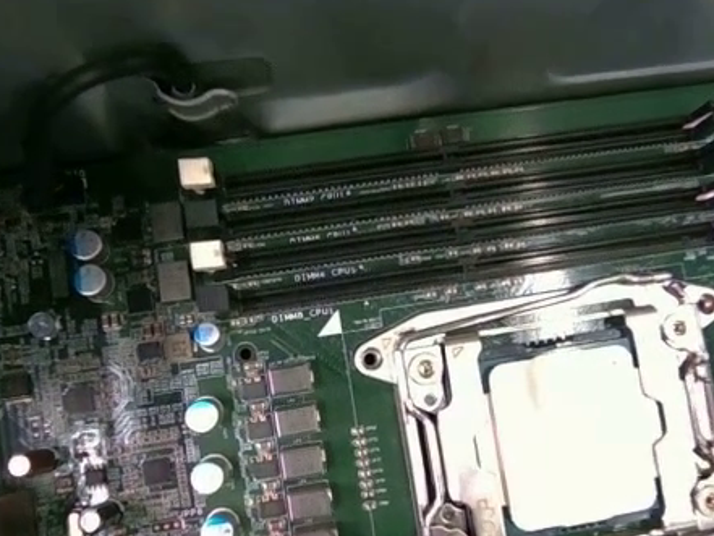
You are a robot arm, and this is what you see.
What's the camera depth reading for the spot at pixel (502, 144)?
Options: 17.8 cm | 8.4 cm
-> 17.8 cm
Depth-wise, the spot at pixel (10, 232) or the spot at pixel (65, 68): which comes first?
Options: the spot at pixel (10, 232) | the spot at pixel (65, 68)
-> the spot at pixel (65, 68)
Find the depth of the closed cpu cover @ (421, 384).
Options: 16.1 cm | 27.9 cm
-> 16.1 cm
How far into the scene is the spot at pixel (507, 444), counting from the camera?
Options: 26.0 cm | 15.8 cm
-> 15.8 cm
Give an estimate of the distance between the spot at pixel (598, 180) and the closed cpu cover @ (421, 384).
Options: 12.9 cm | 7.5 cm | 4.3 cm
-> 7.5 cm
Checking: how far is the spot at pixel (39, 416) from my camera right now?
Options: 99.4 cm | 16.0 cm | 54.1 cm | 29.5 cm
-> 16.0 cm
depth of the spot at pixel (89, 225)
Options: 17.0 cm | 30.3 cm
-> 17.0 cm
